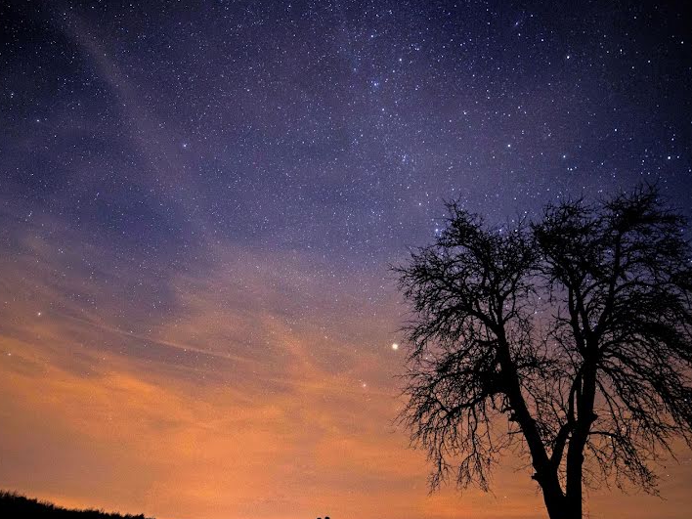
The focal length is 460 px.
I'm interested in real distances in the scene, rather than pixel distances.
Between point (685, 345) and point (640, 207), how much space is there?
402 cm

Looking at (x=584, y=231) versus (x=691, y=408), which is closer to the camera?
(x=691, y=408)

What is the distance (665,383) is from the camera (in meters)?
11.6

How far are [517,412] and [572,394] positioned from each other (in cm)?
159

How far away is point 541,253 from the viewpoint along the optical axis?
13.6 m

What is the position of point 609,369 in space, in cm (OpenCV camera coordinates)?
(714, 299, 1228)

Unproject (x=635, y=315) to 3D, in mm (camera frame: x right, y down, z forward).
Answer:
(7812, 1504, 12248)

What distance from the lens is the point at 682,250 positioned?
12.5 metres

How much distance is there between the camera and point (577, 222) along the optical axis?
44.6 feet

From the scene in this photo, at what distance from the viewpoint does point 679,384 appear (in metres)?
11.5

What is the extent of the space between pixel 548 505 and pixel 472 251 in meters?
7.26

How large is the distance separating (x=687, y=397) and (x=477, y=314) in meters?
5.54

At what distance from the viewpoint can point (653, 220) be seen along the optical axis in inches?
512

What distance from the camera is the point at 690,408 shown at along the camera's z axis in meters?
11.4

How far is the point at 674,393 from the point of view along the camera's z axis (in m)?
11.5

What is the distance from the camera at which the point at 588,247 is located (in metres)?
13.2

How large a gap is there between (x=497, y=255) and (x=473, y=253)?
0.72 meters

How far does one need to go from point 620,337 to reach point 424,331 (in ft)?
17.5

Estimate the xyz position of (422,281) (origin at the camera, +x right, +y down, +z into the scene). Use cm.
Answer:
(242, 71, 1432)
